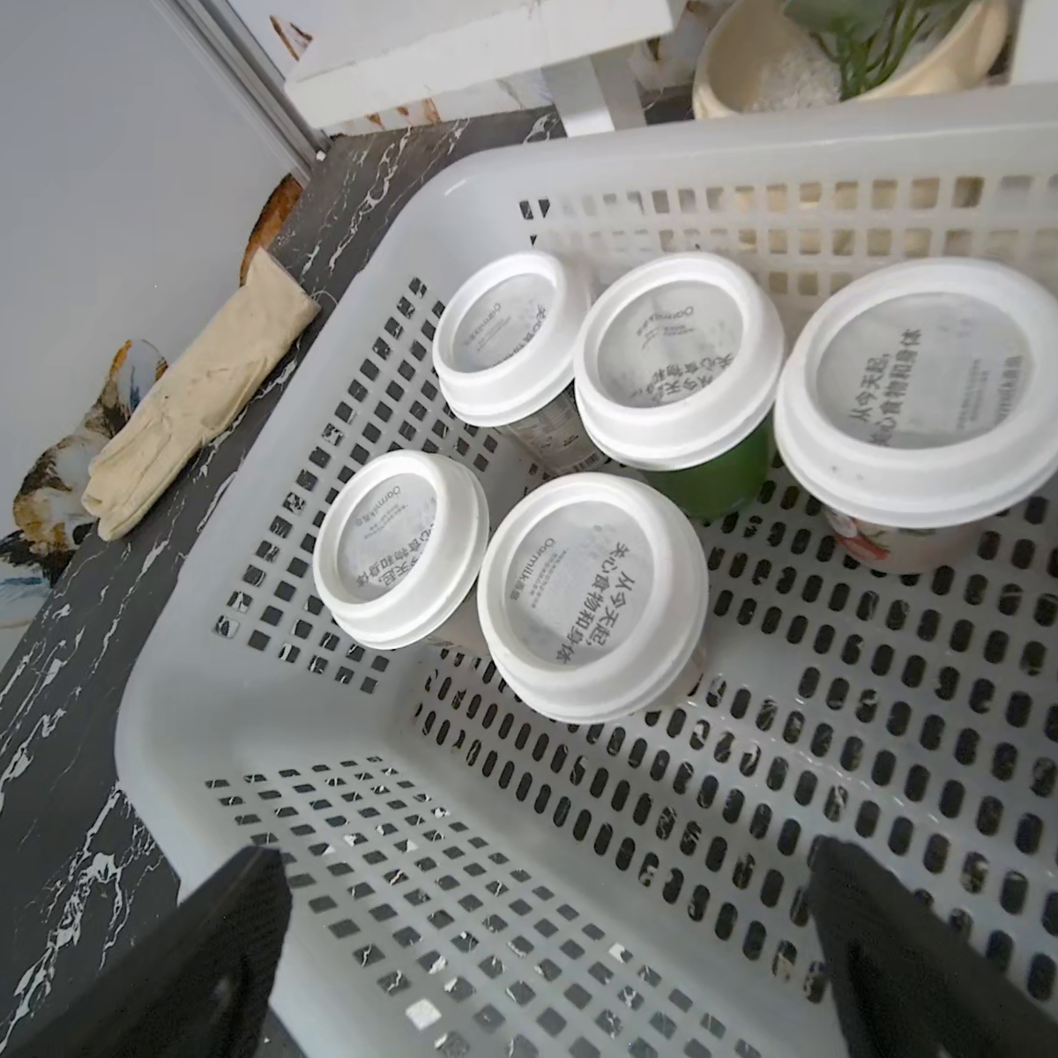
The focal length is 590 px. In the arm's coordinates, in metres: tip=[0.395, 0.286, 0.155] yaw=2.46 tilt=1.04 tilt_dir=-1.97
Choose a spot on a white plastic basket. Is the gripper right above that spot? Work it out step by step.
White plastic basket: at (920, 121)
Spot straight below the gripper: (717, 884)
Error right in the picture ≈ 0.097 m
Error up in the picture ≈ 0.173 m
Picture right, in the arm's axes = (cos(yaw), sin(yaw)) = (cos(2.46), sin(2.46)) = (-0.777, 0.630)
Picture up, in the arm's axes = (-sin(yaw), cos(yaw)) = (-0.630, -0.777)
Move = error right * picture right + error up * picture up = 0.097 * (-0.777, 0.630) + 0.173 * (-0.630, -0.777) = (-0.184, -0.073) m
New position = tip + move = (0.395, 0.286) + (-0.184, -0.073) = (0.211, 0.213) m
Length of the move = sqrt((-0.184)^2 + (-0.073)^2) = 0.198 m
Lined up (within 0.02 m)? 0.198 >= 0.02, so no
